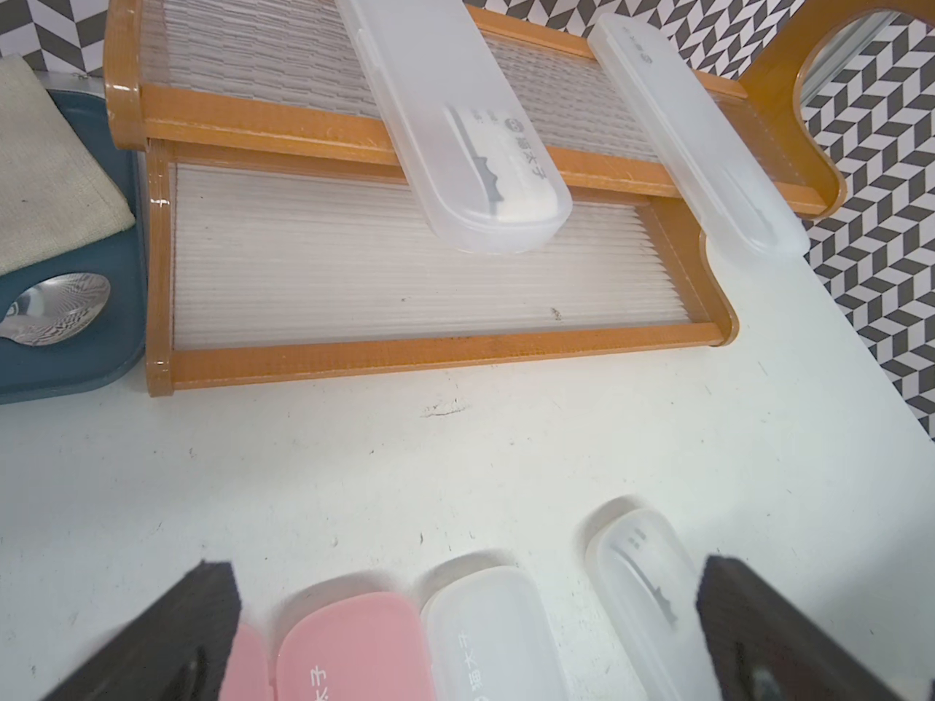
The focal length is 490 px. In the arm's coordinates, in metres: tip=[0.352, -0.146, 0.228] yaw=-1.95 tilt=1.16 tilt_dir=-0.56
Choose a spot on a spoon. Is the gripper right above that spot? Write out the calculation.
Spoon: at (49, 313)
Going straight down, the gripper lands at: (295, 645)
Gap right in the picture ≈ -0.160 m
Gap up in the picture ≈ 0.140 m
Picture right, in the arm's axes = (cos(yaw), sin(yaw)) = (cos(-1.95), sin(-1.95)) = (-0.370, -0.929)
Picture up, in the arm's axes = (-sin(yaw), cos(yaw)) = (0.929, -0.370)
Move = gap right · picture right + gap up · picture up = -0.160 · (-0.370, -0.929) + 0.140 · (0.929, -0.370) = (0.189, 0.097) m
Target = tip + move = (0.352, -0.146) + (0.189, 0.097) = (0.541, -0.049) m
Length of the move = √(0.189² + 0.097²) = 0.212 m
Lined up (within 0.02 m)? 0.212 ≥ 0.02, so no
